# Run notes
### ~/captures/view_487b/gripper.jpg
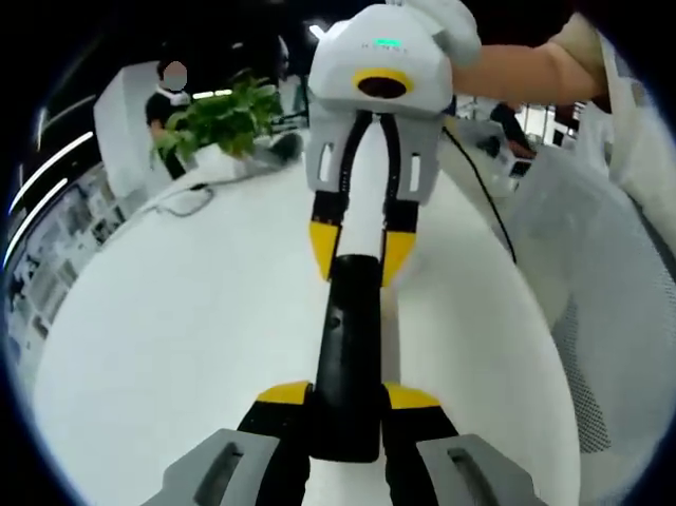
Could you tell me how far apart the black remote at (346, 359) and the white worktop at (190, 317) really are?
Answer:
21.5 centimetres
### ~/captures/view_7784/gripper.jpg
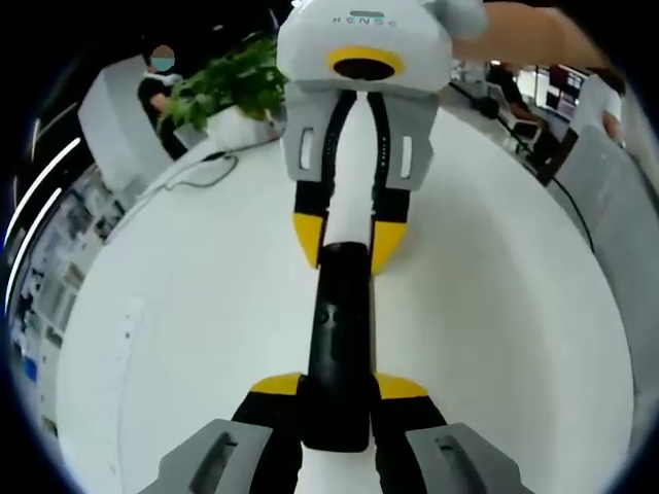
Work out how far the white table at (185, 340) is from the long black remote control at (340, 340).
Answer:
17.2 centimetres
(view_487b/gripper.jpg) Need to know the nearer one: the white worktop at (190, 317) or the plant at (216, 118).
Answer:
the white worktop
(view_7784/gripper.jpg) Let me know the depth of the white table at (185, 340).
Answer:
17.5 centimetres
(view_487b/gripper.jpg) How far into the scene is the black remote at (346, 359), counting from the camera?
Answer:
11.9 centimetres
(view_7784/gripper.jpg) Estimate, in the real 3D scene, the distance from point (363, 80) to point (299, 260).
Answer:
16.7 centimetres
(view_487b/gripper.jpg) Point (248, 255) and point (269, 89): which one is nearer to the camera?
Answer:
point (248, 255)
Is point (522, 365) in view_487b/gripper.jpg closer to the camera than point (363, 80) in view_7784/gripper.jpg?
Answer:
no
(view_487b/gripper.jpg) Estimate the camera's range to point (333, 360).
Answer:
12.0 centimetres
